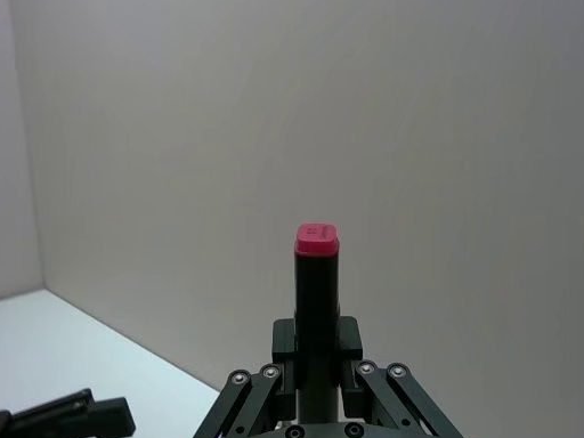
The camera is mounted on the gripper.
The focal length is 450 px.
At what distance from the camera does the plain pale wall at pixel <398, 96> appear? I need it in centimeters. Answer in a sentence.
In this image, the depth of the plain pale wall at pixel <398, 96> is roughly 31.6 centimeters.
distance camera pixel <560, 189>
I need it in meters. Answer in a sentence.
The distance between the lens and pixel <560, 189> is 0.261 meters.
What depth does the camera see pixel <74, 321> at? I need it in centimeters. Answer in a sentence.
The estimated depth of pixel <74, 321> from the camera is 72.8 centimeters.
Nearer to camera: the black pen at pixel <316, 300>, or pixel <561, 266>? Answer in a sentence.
Looking at the black pen at pixel <316, 300> and pixel <561, 266>, what sits nearer the lens is the black pen at pixel <316, 300>.
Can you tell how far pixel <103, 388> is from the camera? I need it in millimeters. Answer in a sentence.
In camera coordinates, pixel <103, 388> has a depth of 553 millimeters.
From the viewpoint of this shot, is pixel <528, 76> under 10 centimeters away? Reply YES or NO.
NO
